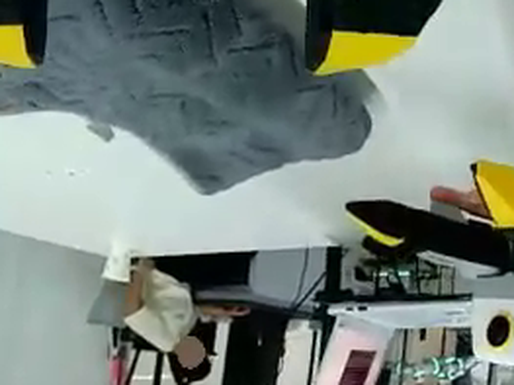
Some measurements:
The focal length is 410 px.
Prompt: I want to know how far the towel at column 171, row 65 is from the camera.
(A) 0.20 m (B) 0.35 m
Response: A

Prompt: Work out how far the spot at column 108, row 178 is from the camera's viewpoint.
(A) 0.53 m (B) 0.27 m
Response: A

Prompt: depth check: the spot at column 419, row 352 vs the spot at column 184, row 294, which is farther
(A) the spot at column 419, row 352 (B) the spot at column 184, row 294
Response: A

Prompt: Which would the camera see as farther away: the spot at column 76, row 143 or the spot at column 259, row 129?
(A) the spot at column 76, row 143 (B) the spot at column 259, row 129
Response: A

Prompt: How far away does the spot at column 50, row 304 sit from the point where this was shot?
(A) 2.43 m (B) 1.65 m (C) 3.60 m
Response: A

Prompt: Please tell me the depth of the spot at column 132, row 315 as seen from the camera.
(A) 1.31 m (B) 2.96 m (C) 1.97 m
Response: C

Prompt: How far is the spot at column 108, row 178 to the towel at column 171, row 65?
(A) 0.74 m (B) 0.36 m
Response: B

